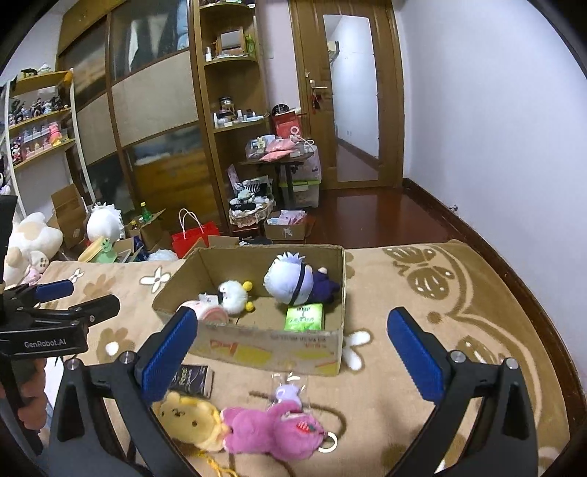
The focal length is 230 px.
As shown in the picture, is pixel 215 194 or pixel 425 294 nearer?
pixel 425 294

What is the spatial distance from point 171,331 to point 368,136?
2082 mm

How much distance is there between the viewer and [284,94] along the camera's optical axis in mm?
1517

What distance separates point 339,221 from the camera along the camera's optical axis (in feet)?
5.071

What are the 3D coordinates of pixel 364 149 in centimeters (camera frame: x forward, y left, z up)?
(184.3, -64.5, 84.2)

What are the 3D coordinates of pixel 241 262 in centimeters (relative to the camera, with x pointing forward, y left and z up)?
(35.8, 8.2, -3.1)

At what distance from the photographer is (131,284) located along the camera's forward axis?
46.2 centimetres

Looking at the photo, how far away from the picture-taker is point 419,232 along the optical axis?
1.351 metres

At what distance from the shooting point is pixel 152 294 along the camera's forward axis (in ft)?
1.406

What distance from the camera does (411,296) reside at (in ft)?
1.116

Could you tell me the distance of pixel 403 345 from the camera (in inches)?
3.32

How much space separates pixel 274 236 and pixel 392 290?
101.2 centimetres

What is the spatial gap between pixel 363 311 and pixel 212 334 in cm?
22.9

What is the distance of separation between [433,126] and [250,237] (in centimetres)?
156.9

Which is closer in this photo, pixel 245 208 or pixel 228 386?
pixel 228 386

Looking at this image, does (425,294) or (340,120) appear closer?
(425,294)

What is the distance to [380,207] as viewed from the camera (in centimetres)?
169.1
